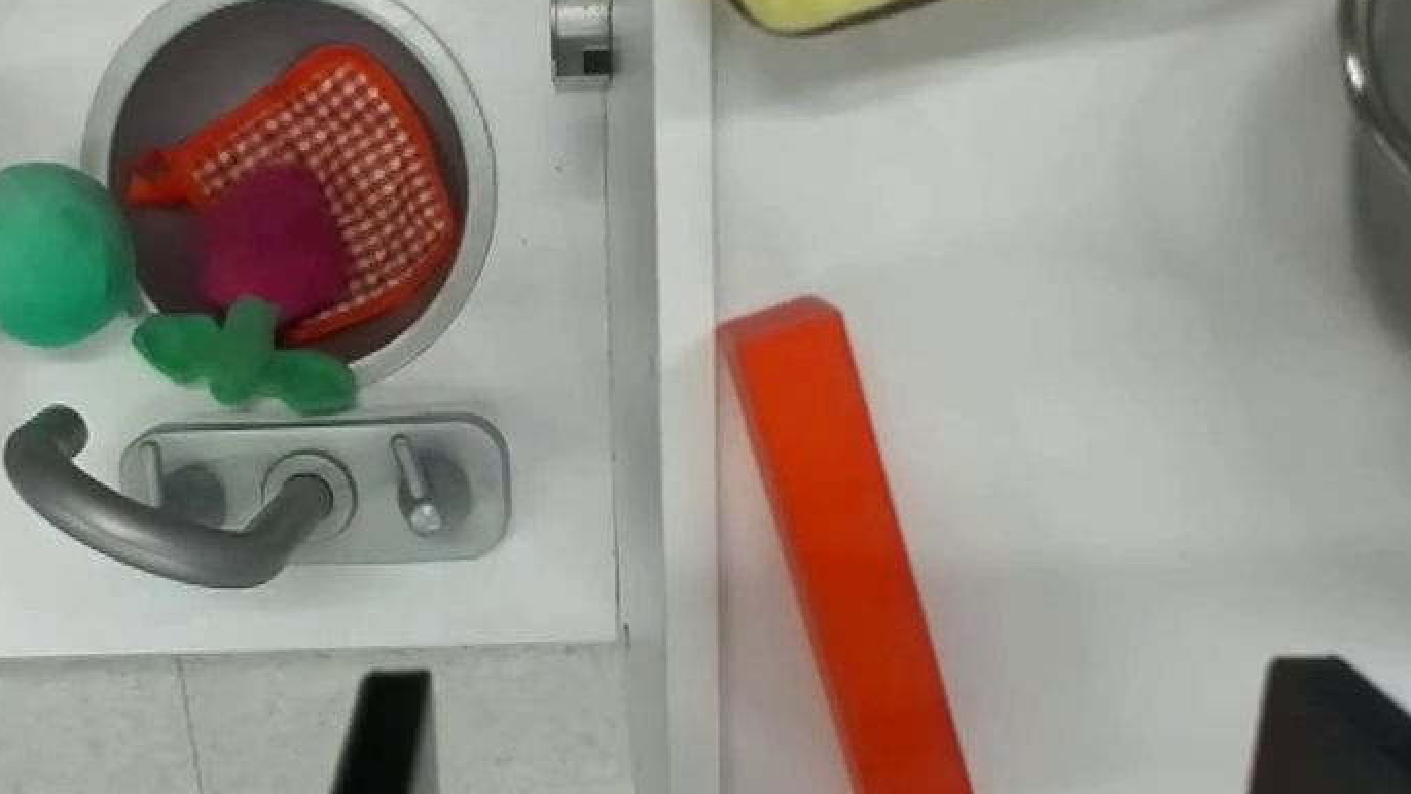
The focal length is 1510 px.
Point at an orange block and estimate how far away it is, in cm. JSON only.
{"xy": [860, 614], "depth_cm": 21.4}
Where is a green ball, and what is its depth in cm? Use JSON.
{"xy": [48, 254], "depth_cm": 54.6}
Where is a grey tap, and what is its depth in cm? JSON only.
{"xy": [171, 535], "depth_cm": 46.5}
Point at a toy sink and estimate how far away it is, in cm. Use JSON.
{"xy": [478, 163], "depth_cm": 59.2}
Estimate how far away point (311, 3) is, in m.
0.582
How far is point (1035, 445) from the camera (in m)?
0.237
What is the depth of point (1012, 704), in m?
0.246
